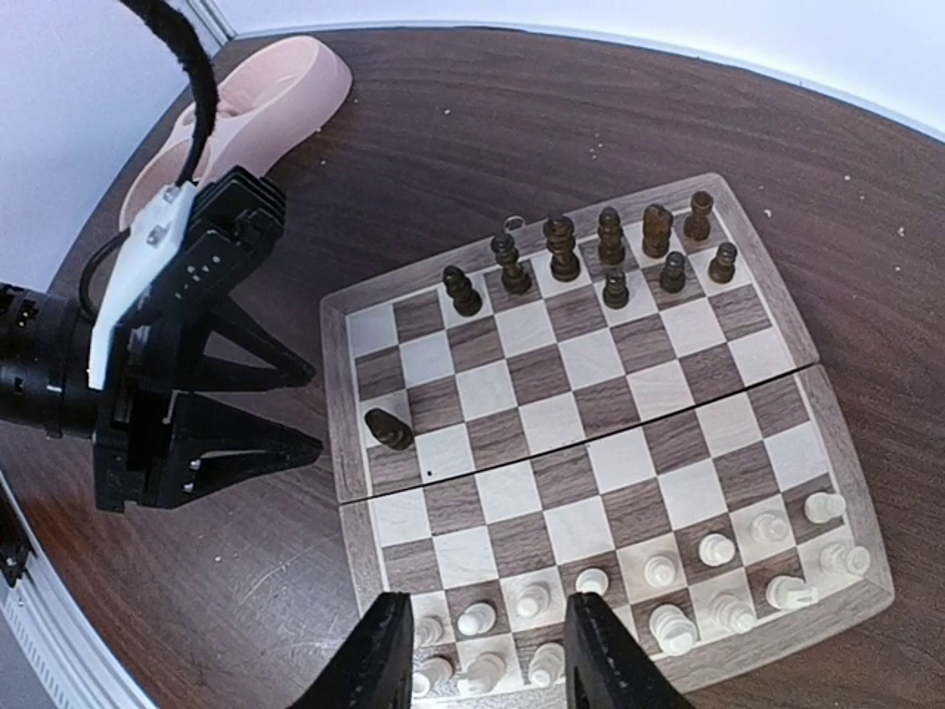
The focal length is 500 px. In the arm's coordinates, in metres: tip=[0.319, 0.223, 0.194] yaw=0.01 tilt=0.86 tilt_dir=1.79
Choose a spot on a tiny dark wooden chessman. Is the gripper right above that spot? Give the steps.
Tiny dark wooden chessman: pixel (467, 302)
Going straight down, the gripper lands at: (563, 584)
Gap right in the image ~ -0.044 m
Gap up in the image ~ 0.158 m
Image right, in the arm's axes = (cos(yaw), sin(yaw)) = (cos(0.01), sin(0.01)) = (1.000, 0.010)
Image up, in the arm's axes = (-sin(yaw), cos(yaw)) = (-0.010, 1.000)
Move = gap right * image right + gap up * image up = -0.044 * (1.000, 0.010) + 0.158 * (-0.010, 1.000) = (-0.046, 0.158) m
New position = tip + move = (0.319, 0.223) + (-0.046, 0.158) = (0.273, 0.381) m
Distance to move = sqrt((-0.046)**2 + 0.158**2) = 0.165 m
Lined up (within 0.02 m)? 0.165 >= 0.02, so no
